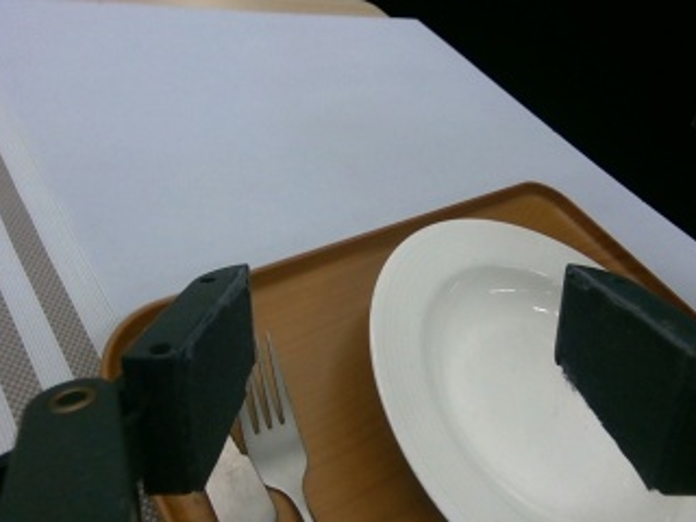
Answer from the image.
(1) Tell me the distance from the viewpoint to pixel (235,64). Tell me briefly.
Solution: Looks like 40.6 cm.
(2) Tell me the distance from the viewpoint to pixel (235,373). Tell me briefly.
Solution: Looks like 8.7 cm.
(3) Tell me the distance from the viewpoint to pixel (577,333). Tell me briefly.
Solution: Looks like 9.2 cm.
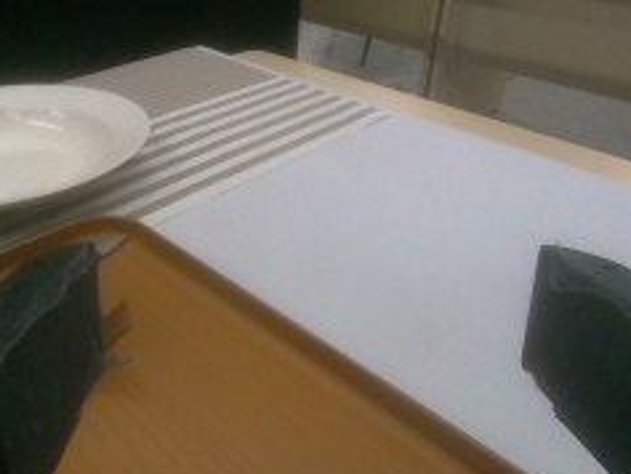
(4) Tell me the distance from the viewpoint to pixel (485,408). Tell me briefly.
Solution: Looks like 27.1 cm.
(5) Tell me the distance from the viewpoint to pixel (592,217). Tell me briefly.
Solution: Looks like 42.5 cm.
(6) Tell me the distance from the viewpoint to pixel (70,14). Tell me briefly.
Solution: Looks like 73.5 cm.
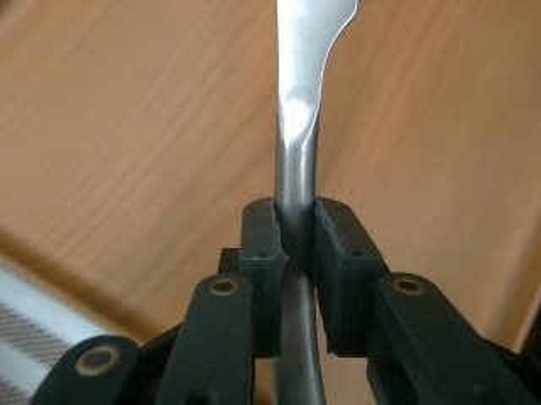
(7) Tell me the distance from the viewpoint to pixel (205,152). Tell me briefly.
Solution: Looks like 15.8 cm.
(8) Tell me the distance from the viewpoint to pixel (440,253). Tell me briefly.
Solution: Looks like 16.6 cm.
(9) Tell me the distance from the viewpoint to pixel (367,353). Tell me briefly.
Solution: Looks like 6.8 cm.
